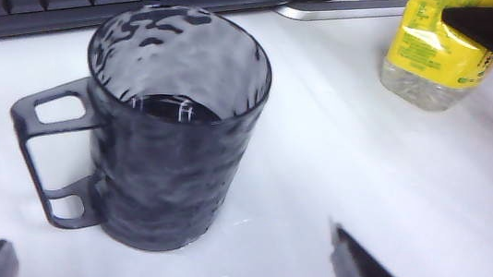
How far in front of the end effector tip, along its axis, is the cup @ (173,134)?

about 5.5 cm

